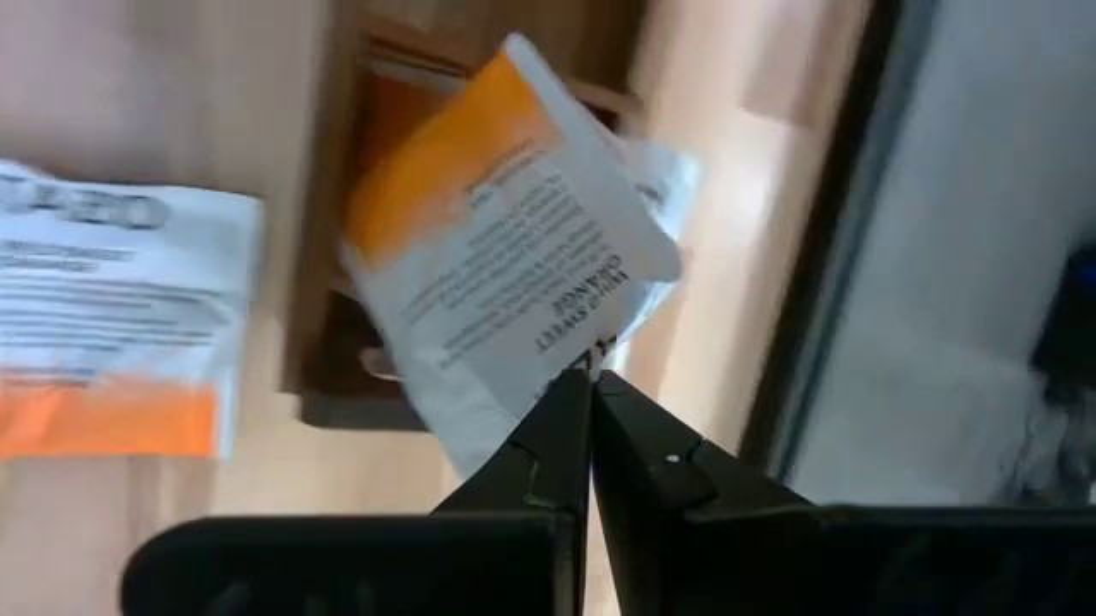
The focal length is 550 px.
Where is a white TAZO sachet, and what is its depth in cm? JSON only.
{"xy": [507, 247], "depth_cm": 10.9}
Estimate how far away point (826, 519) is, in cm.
3.4
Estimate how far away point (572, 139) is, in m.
0.108
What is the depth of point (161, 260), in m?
0.147
